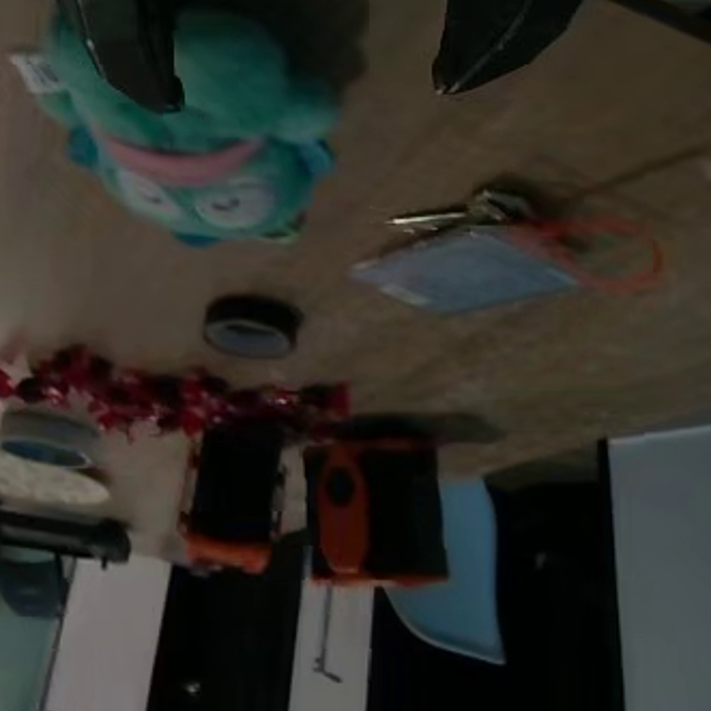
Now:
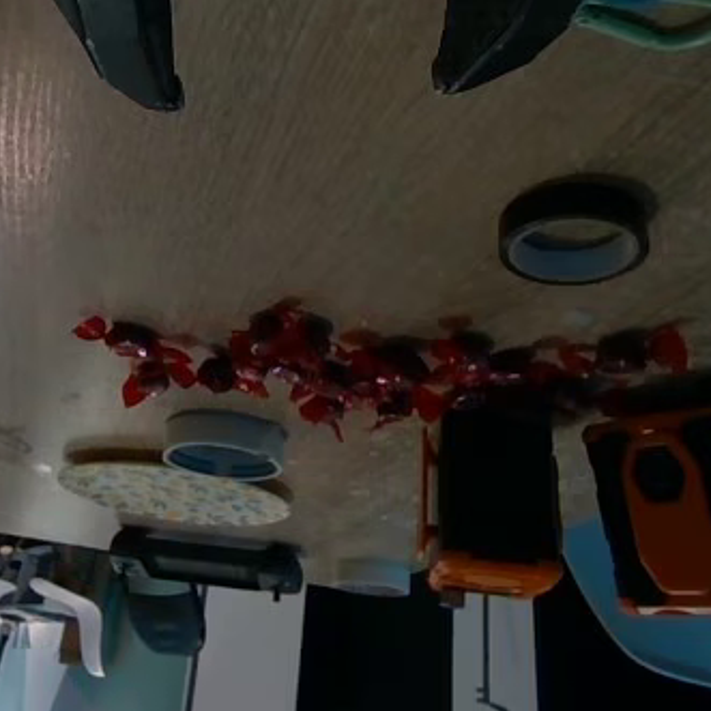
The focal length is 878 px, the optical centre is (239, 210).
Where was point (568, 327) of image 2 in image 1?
[276, 379]
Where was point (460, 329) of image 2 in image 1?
[204, 374]
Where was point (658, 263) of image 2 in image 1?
[314, 348]
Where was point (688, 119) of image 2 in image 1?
[301, 272]
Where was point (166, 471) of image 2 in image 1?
[3, 455]
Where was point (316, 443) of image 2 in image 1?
[116, 443]
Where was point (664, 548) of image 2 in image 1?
[336, 539]
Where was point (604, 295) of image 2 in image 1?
[293, 362]
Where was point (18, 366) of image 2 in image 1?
out of view
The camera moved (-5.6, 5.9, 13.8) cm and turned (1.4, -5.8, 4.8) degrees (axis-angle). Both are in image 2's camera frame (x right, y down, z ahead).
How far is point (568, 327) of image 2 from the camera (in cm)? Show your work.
In image 1: (276, 379)
Lens distortion: small
Without the rotation = (276, 379) rotated by (-1.4, 5.8, -4.8) degrees = (381, 396)
Parallax in x = 381 - 568 = -187 px
Pixels from centre = 381 - 239 = 142 px
Depth = (focal length × move right - pixels from centre × move ahead) / parallax = (878 × (-5.6) - 142 × 13.8) / (-187) = (-4916.8 - 1959.6) / (-187) = -6876.4 / (-187) = 36.8 cm
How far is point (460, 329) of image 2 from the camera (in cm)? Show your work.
In image 1: (204, 374)
Lens distortion: small
Without the rotation = (204, 374) rotated by (-1.4, 5.8, -4.8) degrees = (308, 395)
Parallax in x = 308 - 460 = -152 px
Pixels from centre = 308 - 239 = 69 px
Depth = (focal length × move right - pixels from centre × move ahead) / parallax = (878 × (-5.6) - 69 × 13.8) / (-152) = (-4916.8 - 952.2) / (-152) = -5869 / (-152) = 38.6 cm
